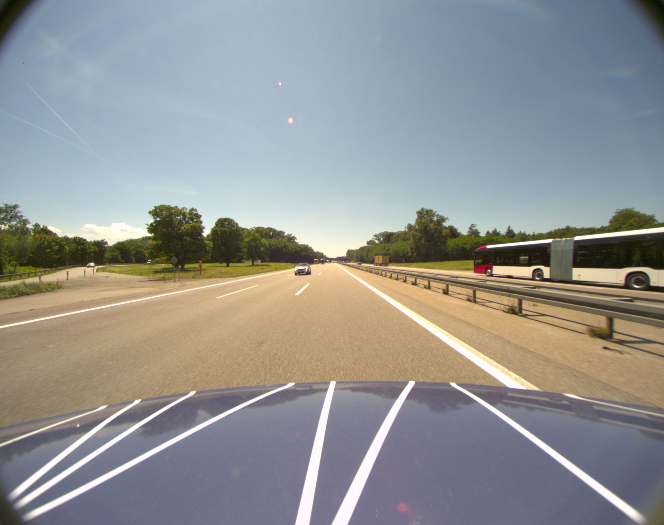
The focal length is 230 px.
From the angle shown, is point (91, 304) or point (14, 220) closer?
point (91, 304)

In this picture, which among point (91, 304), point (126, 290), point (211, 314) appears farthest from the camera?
point (126, 290)

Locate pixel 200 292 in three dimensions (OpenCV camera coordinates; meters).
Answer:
(-8.31, 1.73, 14.64)

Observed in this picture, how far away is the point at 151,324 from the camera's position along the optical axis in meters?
6.90

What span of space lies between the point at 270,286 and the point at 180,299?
19.0 ft

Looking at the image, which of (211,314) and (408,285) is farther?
(408,285)

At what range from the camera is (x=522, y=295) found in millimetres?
5638

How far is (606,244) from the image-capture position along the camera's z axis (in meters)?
14.3

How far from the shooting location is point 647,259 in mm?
14084

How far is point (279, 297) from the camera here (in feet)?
37.6

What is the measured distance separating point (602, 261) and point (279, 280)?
908 inches

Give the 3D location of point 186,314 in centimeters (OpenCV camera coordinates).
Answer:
(-513, 173, 812)

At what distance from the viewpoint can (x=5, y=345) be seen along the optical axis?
5.42 m

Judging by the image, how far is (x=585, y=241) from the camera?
1536 cm

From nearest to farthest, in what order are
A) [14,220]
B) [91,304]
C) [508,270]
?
[91,304] < [508,270] < [14,220]

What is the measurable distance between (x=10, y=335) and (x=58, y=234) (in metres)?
98.5

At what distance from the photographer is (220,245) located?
252ft

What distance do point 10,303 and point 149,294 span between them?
6039 mm

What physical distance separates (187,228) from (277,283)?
3362 centimetres

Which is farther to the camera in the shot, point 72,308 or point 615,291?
point 615,291

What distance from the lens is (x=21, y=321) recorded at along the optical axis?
26.4 feet

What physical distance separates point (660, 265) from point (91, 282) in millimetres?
43018

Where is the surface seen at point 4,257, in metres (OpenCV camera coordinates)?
(-56.05, -1.32, 39.78)
